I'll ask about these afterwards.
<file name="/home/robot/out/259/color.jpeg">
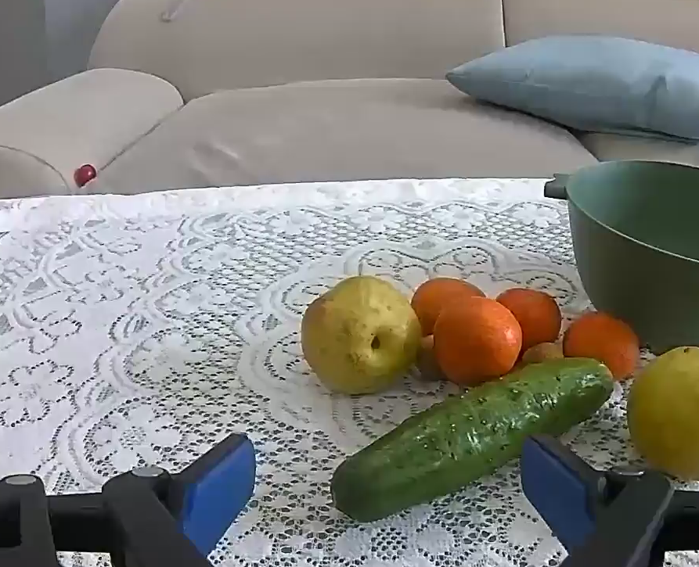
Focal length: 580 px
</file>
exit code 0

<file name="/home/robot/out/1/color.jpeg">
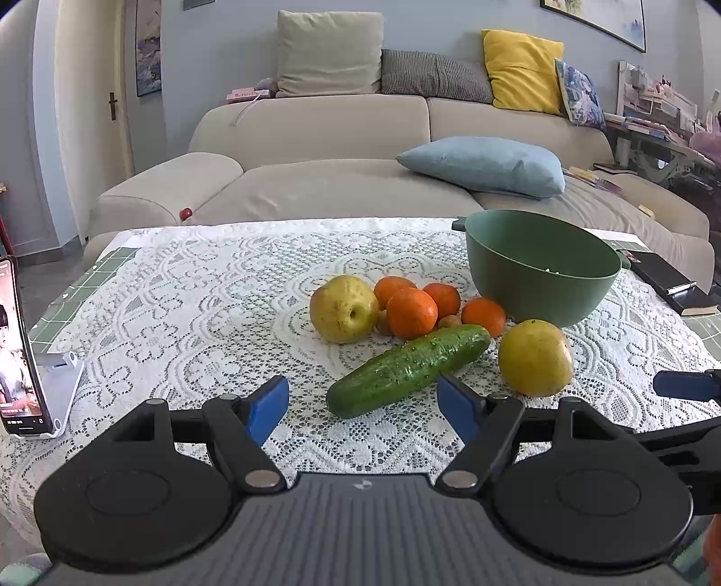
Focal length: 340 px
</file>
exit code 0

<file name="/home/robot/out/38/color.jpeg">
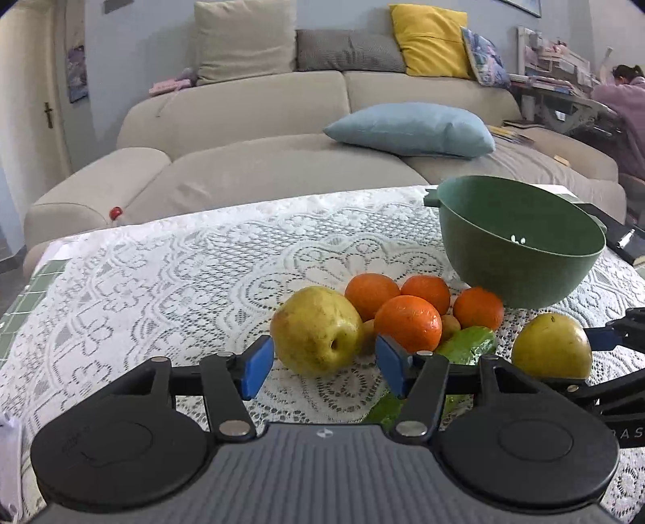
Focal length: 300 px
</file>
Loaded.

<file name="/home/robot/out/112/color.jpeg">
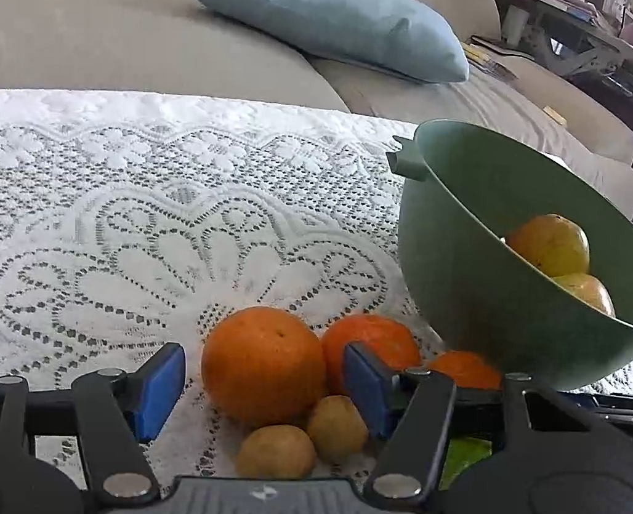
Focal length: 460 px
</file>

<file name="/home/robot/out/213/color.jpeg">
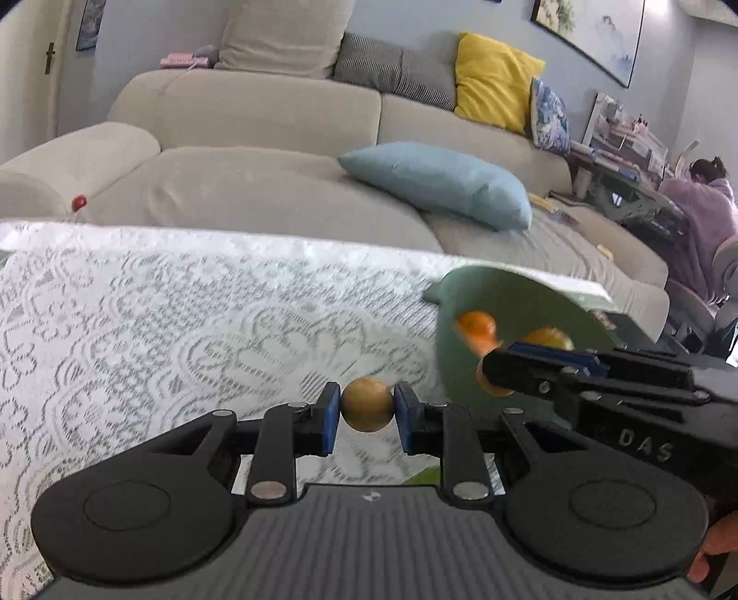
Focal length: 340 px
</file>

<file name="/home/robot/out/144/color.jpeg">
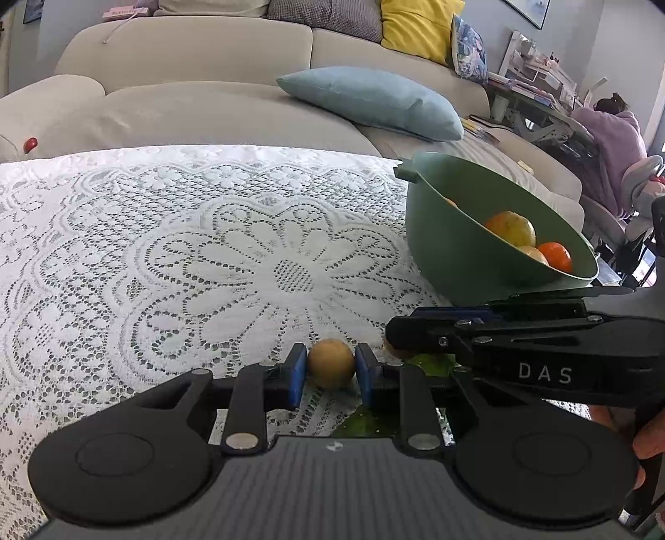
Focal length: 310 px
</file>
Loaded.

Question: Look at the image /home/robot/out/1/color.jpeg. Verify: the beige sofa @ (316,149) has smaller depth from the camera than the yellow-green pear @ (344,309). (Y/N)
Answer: N

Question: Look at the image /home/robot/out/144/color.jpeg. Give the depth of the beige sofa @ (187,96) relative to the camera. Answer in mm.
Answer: It's roughly 548 mm from the lens.

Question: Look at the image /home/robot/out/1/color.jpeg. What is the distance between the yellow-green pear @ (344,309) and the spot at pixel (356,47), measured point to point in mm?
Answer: The distance is about 1339 mm.

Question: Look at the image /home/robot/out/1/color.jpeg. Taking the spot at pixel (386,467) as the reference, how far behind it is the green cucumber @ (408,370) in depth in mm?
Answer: My estimate is 35 mm.

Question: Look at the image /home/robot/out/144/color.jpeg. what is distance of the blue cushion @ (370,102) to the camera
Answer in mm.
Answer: Depth: 624 mm.

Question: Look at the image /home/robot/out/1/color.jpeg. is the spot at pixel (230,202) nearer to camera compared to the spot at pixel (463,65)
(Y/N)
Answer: Y

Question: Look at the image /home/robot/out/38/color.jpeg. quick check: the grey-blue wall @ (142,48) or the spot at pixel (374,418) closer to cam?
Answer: Should be the spot at pixel (374,418).

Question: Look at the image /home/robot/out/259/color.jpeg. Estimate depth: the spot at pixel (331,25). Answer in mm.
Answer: 1249 mm.

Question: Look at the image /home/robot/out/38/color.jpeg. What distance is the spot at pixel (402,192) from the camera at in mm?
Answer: Looks like 512 mm.

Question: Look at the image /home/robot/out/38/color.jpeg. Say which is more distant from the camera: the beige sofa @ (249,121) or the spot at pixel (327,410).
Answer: The beige sofa @ (249,121), it's more distant.

